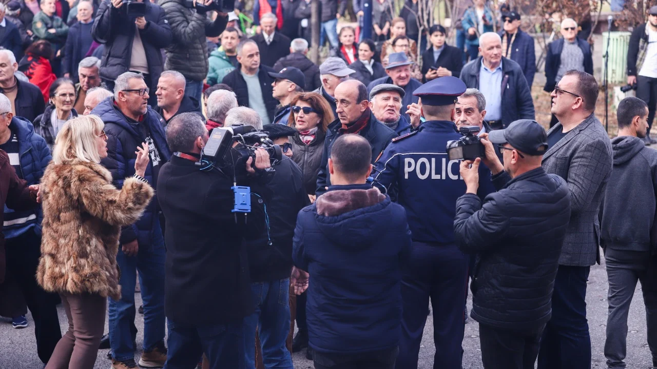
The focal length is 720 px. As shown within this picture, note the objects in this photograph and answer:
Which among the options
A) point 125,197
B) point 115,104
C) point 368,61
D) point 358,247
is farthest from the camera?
point 368,61

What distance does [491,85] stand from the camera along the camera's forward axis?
8703 mm

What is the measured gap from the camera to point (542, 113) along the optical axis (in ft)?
47.6

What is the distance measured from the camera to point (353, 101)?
5.53 meters

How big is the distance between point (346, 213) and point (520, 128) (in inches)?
42.4

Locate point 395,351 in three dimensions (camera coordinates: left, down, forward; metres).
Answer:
(-0.37, 0.91, 3.94)

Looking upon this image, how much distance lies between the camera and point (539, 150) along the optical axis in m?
3.91

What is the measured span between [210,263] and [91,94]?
3.19 metres

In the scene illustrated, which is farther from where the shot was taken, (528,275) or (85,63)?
(85,63)

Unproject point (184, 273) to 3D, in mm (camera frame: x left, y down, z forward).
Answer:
(841, 521, 4188)

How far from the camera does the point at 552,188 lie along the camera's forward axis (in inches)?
153

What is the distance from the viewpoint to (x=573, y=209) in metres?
4.61

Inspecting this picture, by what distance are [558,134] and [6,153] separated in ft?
13.0

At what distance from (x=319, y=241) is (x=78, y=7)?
8.16m

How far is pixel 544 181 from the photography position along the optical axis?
154 inches

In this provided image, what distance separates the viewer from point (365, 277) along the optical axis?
377 cm

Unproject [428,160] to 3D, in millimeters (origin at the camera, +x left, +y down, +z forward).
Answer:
(-636, -151, 4562)

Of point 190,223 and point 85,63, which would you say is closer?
point 190,223

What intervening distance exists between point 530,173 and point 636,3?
460 inches

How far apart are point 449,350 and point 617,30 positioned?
509 inches

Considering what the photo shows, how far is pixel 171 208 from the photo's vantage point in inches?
165

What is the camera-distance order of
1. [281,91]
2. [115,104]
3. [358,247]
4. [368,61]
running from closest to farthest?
[358,247], [115,104], [281,91], [368,61]
